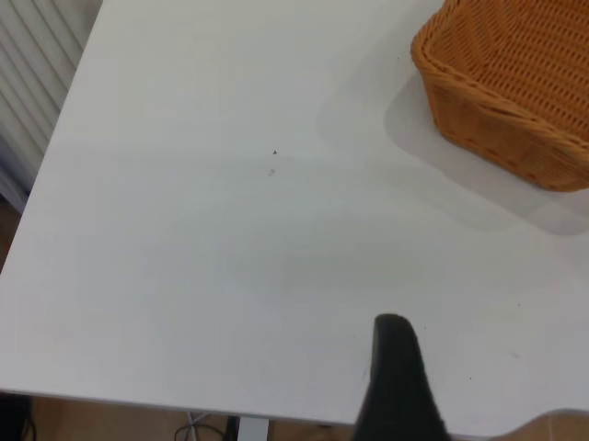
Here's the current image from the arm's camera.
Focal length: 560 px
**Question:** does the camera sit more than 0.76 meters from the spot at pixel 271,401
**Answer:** No

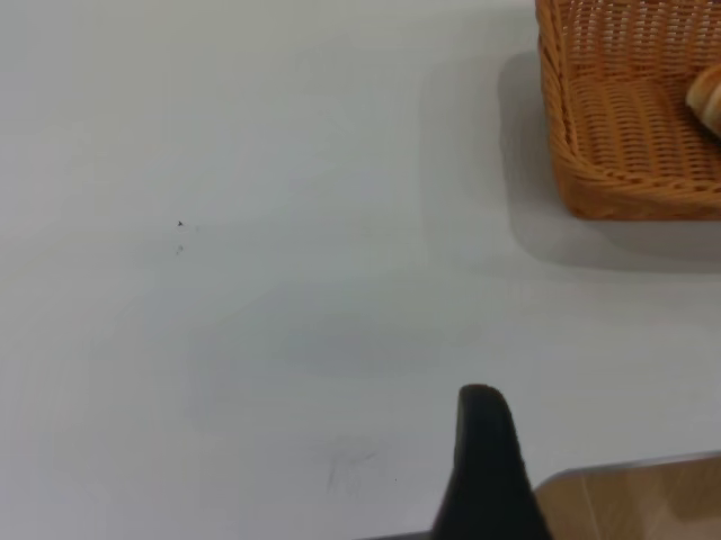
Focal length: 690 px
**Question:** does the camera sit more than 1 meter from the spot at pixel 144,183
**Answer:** No

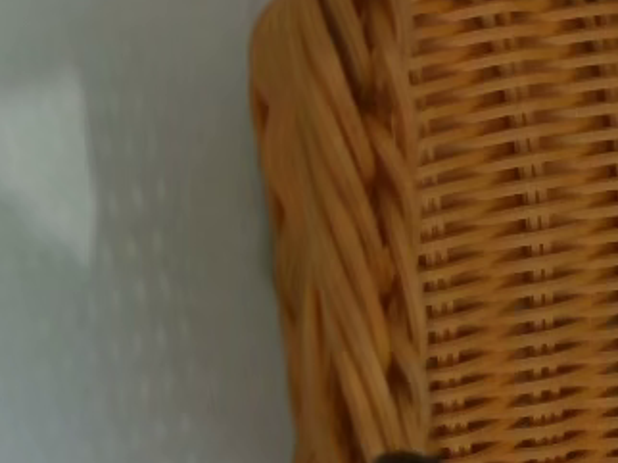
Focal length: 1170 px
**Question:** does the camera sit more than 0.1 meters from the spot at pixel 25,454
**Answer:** Yes

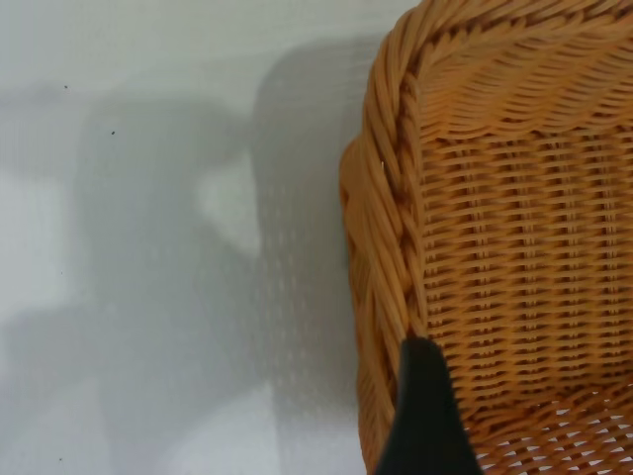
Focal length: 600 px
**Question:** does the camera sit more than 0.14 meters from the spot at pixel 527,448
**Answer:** No

